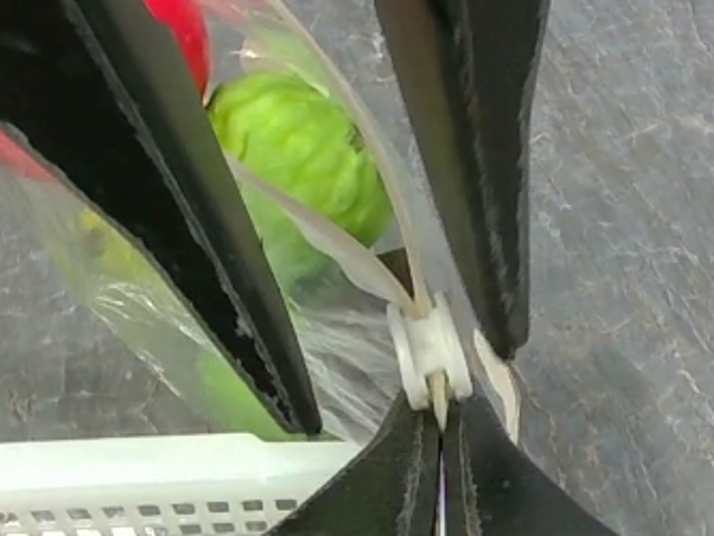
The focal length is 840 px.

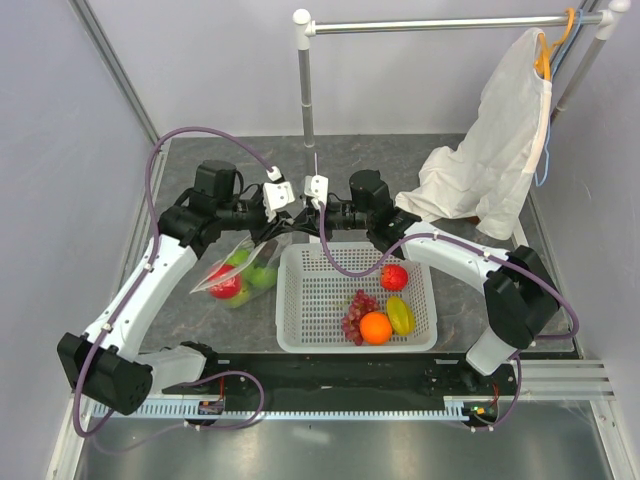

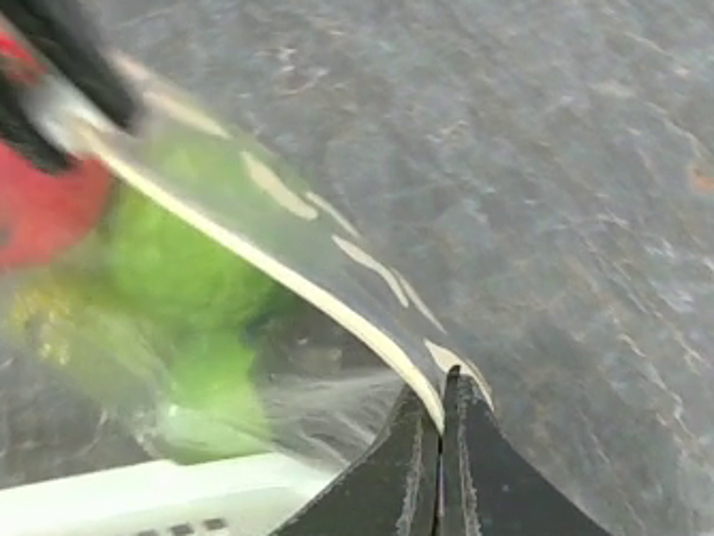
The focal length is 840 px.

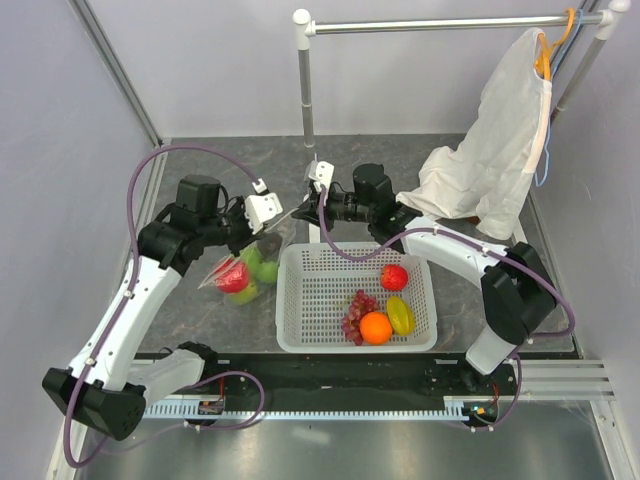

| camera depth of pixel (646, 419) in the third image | 14.6in. |
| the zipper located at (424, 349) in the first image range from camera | 4.9in. |
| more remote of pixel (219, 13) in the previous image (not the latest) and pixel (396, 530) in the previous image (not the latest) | Pixel (219, 13) in the previous image (not the latest). |
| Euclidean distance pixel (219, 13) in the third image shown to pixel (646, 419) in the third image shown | 13.5in. |
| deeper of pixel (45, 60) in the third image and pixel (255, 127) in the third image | Pixel (255, 127) in the third image. |
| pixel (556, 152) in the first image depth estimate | 17.9in. |
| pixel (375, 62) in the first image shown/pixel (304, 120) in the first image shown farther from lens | Pixel (375, 62) in the first image shown. |
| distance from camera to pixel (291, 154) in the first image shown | 10.8in. |
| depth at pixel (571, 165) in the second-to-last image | 17.6in. |
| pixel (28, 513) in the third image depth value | 10.2in. |
